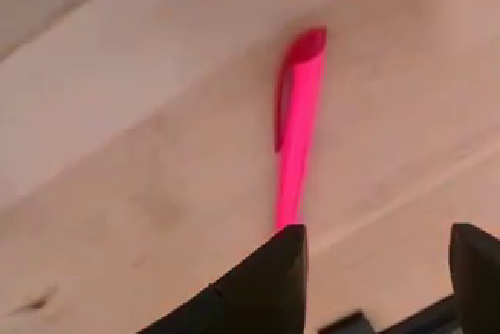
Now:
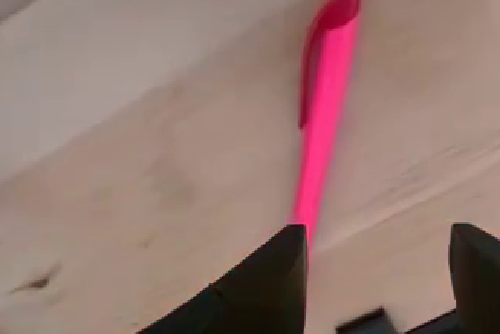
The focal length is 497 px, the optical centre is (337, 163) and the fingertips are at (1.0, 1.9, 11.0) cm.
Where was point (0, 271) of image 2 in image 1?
out of view
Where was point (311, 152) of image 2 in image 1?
[287, 173]
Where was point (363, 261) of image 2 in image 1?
[339, 268]
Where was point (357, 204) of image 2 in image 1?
[331, 218]
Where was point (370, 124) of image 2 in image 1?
[340, 145]
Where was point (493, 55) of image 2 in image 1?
[448, 79]
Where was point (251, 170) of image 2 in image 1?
[233, 191]
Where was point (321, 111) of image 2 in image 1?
[295, 135]
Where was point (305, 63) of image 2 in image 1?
[277, 94]
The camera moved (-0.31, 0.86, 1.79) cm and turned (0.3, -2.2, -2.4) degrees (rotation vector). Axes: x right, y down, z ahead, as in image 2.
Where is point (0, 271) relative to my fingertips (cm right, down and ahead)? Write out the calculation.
Same point in image 1: out of view, so can't triangulate
Estimated depth ≈ 21.1 cm
Right of the camera ≈ -14.5 cm
Down from the camera ≈ 4.6 cm
From the fingertips = (right, down, depth) - fingertips = (-14.5, 4.6, 21.1) - (1.0, 1.9, 11.0) = (-15.5, 2.7, 10.1) cm
If I closed now, would that point be between the fingertips? no
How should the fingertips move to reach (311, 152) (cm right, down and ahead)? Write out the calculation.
Same point in image 1: (287, 173)
Lens distortion: small
Corrected for the turn = (287, 173) rotated by (-0.3, 2.2, 2.4) degrees = (306, 174)
Disparity in y = 174 - 152 = 22 px
Pixels from centre = 174 - 163 = 11 px
Depth = (focal length * move down - pixels from centre * move ahead) / disparity = (497 * 0.86 - 11 * 1.79) / 22 = (427.42 - 19.69) / 22 = 407.73 / 22 = 18.5 cm
Right of the camera = (x - centre x) * depth / focal length = (311 - 337) * 18.5 / 497 = -1.0 cm
Down from the camera = (y - centre y) * depth / focal length = (152 - 163) * 18.5 / 497 = -0.4 cm
From the fingertips = (right, down, depth) - fingertips = (-1.0, -0.4, 18.5) - (1.0, 1.9, 11.0) = (-2.0, -2.3, 7.5) cm
If I closed now, would that point be between the fingertips? no
